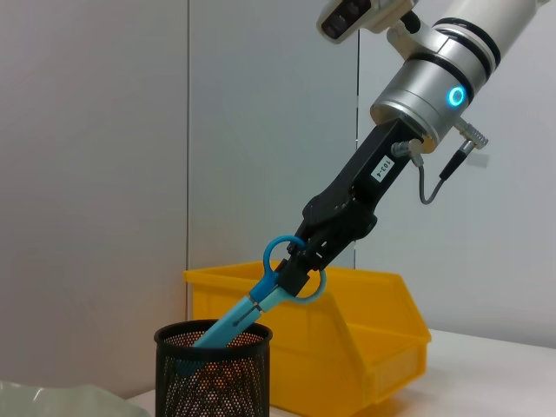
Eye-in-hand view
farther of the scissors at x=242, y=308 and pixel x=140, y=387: Pixel x=140, y=387
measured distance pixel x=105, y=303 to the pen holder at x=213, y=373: 21.4 centimetres
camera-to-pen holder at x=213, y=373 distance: 33.3 centimetres
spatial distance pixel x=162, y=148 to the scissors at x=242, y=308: 24.1 centimetres
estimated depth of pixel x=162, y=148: 55.7 centimetres
